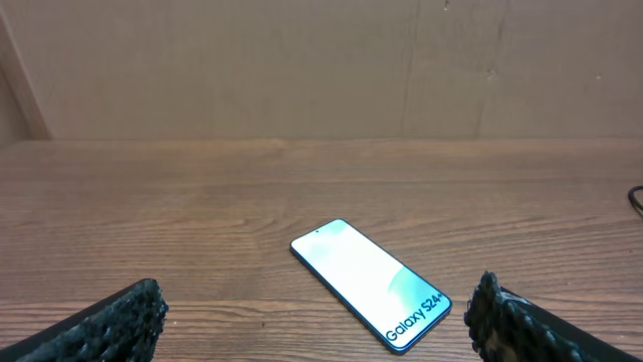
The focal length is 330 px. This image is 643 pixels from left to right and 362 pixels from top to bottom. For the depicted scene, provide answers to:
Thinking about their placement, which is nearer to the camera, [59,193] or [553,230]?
[553,230]

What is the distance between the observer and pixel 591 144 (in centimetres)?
59.5

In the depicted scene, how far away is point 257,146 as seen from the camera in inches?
23.18

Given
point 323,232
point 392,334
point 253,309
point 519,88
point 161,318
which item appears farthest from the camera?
point 519,88

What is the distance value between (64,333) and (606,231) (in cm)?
50.0

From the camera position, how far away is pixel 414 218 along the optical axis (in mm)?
404

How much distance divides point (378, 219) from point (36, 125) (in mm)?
651

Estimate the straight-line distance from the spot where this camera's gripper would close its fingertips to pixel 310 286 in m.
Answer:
0.227

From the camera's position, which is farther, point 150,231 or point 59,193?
point 59,193

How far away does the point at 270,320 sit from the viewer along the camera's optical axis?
28.0cm

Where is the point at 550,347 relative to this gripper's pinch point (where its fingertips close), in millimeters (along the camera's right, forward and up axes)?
(47, -30, 0)

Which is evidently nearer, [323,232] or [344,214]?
[323,232]

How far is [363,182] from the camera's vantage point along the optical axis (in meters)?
0.479

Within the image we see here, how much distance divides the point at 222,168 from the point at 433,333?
0.382 meters

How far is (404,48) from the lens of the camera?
0.549 m

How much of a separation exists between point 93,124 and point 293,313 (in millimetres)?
558

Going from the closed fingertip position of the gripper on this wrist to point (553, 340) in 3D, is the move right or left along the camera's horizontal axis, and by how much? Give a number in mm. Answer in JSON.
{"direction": "right", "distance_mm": 47}

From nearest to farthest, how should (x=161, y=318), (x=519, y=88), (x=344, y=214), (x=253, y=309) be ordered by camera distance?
1. (x=161, y=318)
2. (x=253, y=309)
3. (x=344, y=214)
4. (x=519, y=88)

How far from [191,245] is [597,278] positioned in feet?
1.378

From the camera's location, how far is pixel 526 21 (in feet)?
1.747

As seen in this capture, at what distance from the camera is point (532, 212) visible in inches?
16.30

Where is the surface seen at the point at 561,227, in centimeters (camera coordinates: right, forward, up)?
(28.6, 38.8, -5.5)

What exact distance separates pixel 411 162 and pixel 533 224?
198 mm

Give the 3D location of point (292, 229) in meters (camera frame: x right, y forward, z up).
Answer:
(-0.035, 0.384, -0.056)

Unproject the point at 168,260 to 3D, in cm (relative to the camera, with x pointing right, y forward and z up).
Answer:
(-16.2, 34.1, -8.3)

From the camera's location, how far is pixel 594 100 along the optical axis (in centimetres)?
60.0

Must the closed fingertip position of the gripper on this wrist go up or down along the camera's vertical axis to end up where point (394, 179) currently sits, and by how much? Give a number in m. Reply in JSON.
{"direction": "up", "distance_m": 0.037}
